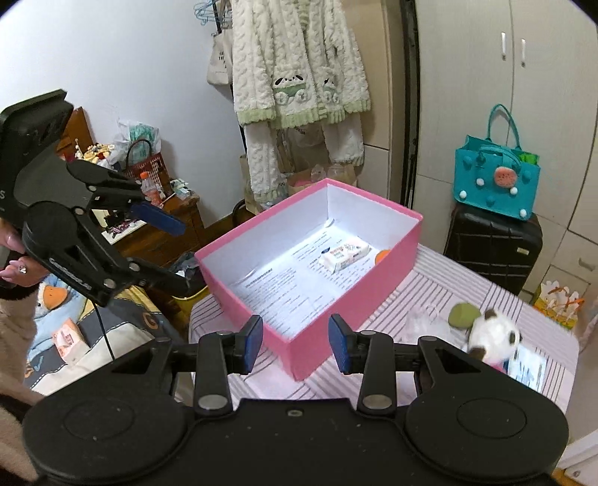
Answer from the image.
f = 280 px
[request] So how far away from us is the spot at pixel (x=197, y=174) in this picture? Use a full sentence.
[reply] From the viewpoint of this photo, the spot at pixel (x=197, y=174) is 140.8 cm away.
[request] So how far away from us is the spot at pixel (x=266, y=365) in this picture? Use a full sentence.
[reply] From the viewpoint of this photo, the spot at pixel (x=266, y=365) is 34.9 cm away.
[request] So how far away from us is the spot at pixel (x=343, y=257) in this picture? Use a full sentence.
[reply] From the viewpoint of this photo, the spot at pixel (x=343, y=257) is 45.6 cm away.
